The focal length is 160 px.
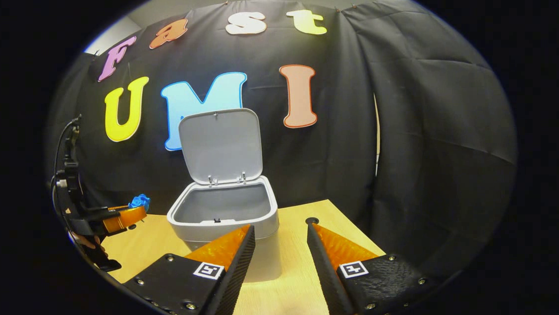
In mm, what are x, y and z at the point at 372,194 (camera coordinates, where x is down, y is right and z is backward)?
(209, 467, -675)

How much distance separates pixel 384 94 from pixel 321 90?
281 mm

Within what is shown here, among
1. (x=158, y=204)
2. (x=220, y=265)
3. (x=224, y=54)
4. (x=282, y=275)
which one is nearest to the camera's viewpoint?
(x=220, y=265)

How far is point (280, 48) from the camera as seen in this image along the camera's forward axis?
0.52m

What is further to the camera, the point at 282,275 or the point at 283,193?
the point at 283,193

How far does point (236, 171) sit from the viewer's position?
387 millimetres

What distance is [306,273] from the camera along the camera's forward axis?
0.33 m

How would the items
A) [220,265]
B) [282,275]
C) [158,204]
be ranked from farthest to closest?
[158,204], [282,275], [220,265]

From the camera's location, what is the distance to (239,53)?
0.49m

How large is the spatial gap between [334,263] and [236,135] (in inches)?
13.21

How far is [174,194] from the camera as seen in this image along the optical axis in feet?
1.89

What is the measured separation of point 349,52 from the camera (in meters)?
0.55

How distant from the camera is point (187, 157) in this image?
347 mm

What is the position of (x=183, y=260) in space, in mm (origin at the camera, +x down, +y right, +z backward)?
(68, -57, -61)

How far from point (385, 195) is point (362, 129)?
0.36 meters

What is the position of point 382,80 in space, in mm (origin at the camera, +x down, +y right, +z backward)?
(-378, 442, -494)

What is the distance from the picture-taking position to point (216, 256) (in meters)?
0.08

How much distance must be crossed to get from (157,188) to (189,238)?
514 mm

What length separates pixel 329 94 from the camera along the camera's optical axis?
0.62 metres

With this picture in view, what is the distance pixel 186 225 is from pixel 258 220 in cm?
12.5

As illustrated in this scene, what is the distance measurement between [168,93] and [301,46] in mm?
604

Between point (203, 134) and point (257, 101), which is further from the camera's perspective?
point (257, 101)

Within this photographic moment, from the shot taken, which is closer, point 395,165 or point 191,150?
point 191,150
